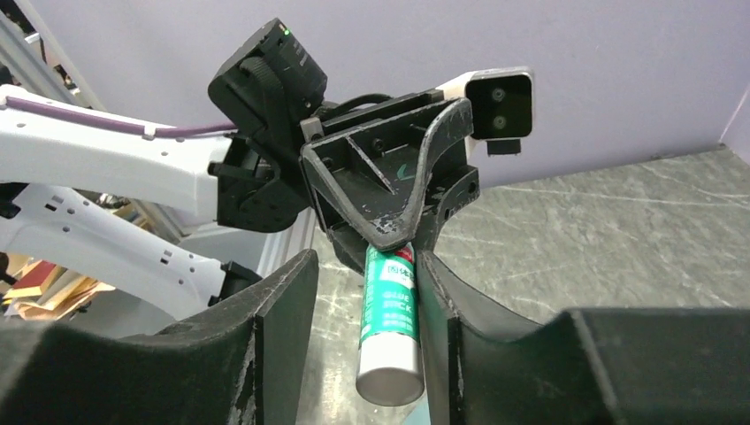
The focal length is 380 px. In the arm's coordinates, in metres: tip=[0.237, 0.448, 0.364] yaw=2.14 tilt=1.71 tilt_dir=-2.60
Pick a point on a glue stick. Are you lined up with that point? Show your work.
Glue stick: pixel (389, 371)
Going straight down, the gripper lands at: (367, 258)
Gap right in the image ~ 0.010 m
Gap up in the image ~ -0.051 m
Image right, in the arm's axes = (cos(yaw), sin(yaw)) = (cos(2.14), sin(2.14)) = (-0.539, 0.842)
Image up, in the arm's axes = (-sin(yaw), cos(yaw)) = (-0.842, -0.539)
Move = gap right * image right + gap up * image up = 0.010 * (-0.539, 0.842) + (-0.051) * (-0.842, -0.539) = (0.038, 0.036) m
New position = tip + move = (0.237, 0.448) + (0.038, 0.036) = (0.275, 0.484) m
Distance to move = sqrt(0.038**2 + 0.036**2) = 0.052 m
Lined up (within 0.02 m)? 0.052 >= 0.02, so no
